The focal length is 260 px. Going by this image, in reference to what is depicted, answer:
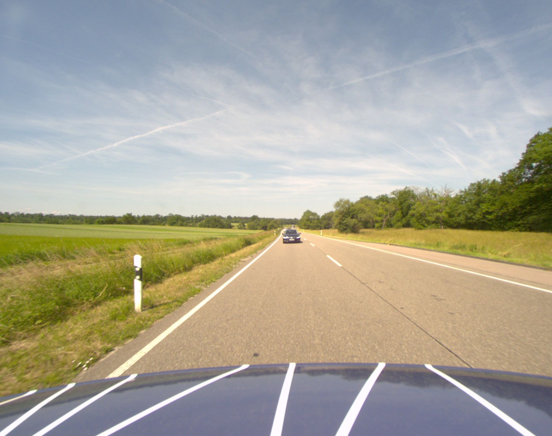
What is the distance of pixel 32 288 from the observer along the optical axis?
551 centimetres

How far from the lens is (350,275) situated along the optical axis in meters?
8.67

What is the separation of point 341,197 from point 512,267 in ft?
164

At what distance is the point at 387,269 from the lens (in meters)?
9.74

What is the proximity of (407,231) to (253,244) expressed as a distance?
3971 cm

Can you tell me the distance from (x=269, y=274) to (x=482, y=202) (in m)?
72.7

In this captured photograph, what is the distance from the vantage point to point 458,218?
71.8 metres

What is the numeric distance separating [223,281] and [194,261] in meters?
3.82

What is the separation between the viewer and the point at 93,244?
64.0ft

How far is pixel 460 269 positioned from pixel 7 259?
1858cm

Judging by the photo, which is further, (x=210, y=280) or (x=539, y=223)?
(x=539, y=223)

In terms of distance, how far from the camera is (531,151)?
43961mm

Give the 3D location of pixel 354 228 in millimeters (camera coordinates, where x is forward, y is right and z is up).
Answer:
(58114, 17658, -2394)

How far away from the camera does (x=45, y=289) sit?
5308mm

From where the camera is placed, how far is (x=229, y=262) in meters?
13.4

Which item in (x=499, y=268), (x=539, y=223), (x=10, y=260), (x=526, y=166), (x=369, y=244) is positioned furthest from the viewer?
(x=526, y=166)

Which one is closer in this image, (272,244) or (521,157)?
(272,244)

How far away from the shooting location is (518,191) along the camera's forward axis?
5104 cm

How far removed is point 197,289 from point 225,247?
10797 mm

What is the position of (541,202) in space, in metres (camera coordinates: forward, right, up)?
(49.19, 52.76, 3.01)

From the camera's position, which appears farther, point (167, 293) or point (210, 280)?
point (210, 280)

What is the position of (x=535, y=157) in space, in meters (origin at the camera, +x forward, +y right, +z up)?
(42.47, 44.00, 10.27)

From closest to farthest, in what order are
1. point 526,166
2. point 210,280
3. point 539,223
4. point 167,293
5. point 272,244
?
point 167,293
point 210,280
point 272,244
point 539,223
point 526,166
